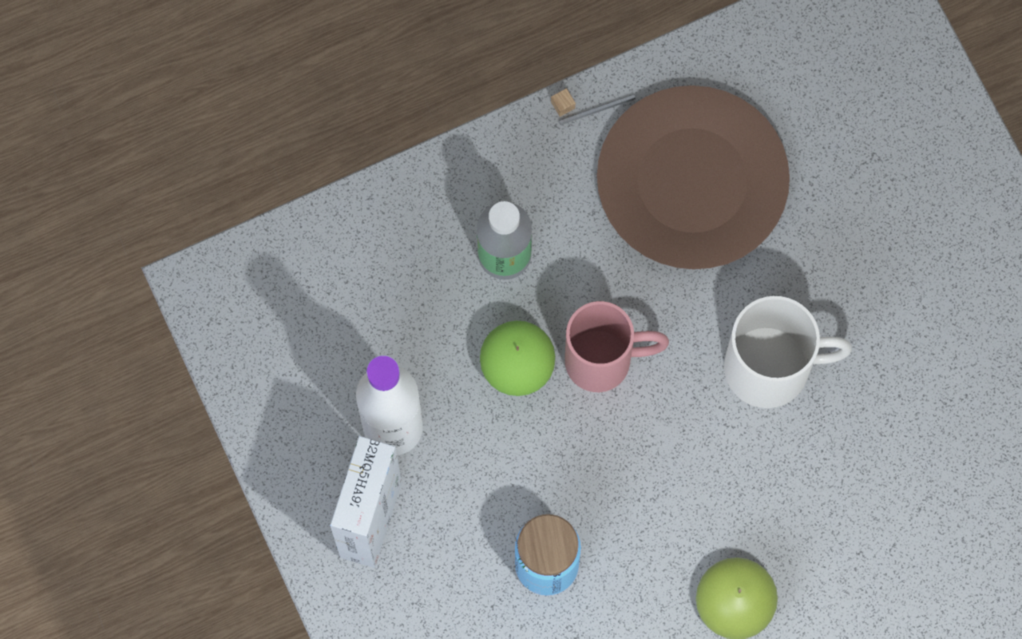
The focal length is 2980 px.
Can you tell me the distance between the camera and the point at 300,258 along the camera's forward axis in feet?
9.975

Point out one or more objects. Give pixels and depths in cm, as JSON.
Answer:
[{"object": "bottle", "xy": [504, 240], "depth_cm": 293.1}, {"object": "mug", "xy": [775, 351], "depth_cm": 301.0}]

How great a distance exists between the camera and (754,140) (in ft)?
10.041

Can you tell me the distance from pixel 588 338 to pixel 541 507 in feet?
0.590

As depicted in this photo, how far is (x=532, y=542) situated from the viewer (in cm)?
284.8

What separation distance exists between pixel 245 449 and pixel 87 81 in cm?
110.6

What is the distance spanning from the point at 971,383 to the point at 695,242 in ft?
1.027

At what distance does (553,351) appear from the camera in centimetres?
296.8

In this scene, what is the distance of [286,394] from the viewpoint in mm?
3004

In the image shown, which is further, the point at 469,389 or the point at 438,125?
the point at 438,125

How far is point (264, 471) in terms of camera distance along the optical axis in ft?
9.787

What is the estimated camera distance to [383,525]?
2923 millimetres

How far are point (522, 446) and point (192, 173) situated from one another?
1.077 m

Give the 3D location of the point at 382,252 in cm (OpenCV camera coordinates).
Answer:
(-13.2, -6.8, 304.2)

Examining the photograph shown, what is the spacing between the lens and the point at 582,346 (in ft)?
9.881

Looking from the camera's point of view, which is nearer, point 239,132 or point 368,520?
point 368,520

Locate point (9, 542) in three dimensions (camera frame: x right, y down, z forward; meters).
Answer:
(-0.639, 0.285, 3.796)

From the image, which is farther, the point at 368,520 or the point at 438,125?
the point at 438,125
